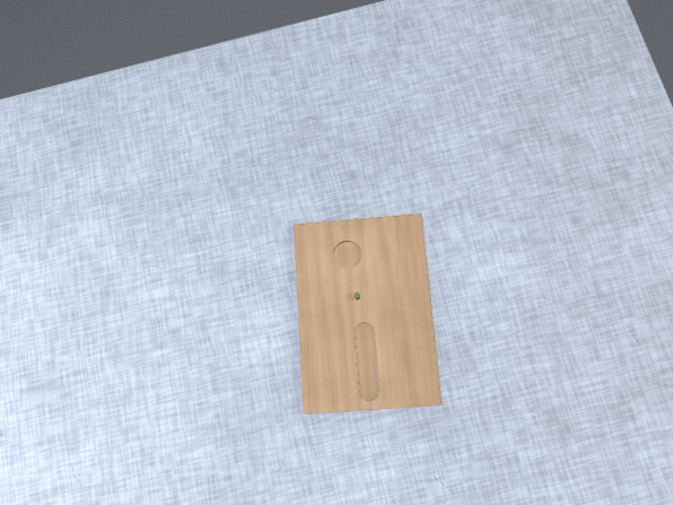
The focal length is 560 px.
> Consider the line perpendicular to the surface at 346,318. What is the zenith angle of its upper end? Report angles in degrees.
0 deg
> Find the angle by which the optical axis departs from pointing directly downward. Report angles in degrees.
14 deg
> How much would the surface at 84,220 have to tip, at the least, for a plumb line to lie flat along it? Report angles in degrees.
90 deg
